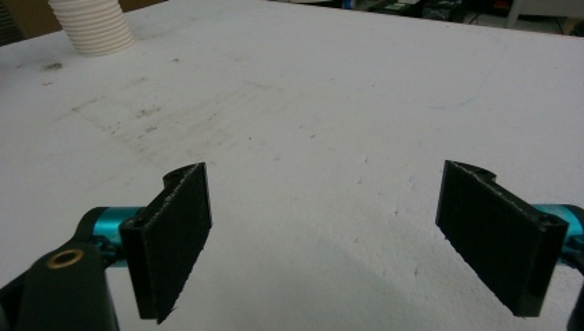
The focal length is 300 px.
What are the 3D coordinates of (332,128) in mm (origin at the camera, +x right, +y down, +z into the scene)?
(29, -26, 214)

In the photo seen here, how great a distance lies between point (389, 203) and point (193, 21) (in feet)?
1.409

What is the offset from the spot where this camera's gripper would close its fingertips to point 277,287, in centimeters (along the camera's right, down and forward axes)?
(-1.5, 4.6, 1.7)

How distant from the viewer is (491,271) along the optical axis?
0.072m

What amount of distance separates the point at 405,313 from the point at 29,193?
22.5cm

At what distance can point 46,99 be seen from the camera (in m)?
0.289

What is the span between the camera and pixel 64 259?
0.061 metres

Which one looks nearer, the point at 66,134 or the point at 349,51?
the point at 66,134

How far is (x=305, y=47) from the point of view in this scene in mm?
338

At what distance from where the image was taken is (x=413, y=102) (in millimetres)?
232

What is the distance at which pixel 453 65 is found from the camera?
274 mm

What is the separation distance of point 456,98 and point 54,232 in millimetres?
281

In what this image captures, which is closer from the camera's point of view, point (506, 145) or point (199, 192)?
point (199, 192)

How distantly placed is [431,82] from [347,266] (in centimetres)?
19.2

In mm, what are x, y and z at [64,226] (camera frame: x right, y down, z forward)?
(-126, 34, 165)

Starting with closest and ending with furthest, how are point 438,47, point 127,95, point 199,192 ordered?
point 199,192 → point 127,95 → point 438,47

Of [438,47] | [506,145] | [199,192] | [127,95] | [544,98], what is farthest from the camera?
[438,47]

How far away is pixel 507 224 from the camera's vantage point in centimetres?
6.6

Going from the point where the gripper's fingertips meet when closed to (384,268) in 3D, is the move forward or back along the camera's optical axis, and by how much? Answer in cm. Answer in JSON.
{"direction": "forward", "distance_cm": 2.0}

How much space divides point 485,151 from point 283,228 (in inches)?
5.30

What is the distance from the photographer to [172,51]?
362mm

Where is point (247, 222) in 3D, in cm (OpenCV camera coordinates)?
(-2.3, 3.0, 15.7)

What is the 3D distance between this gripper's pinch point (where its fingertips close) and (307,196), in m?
0.057

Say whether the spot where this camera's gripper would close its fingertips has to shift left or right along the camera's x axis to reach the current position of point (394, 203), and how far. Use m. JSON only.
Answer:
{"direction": "right", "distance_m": 0.046}

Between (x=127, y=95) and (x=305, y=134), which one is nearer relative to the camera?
(x=305, y=134)

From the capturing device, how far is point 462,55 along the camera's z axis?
28.8cm
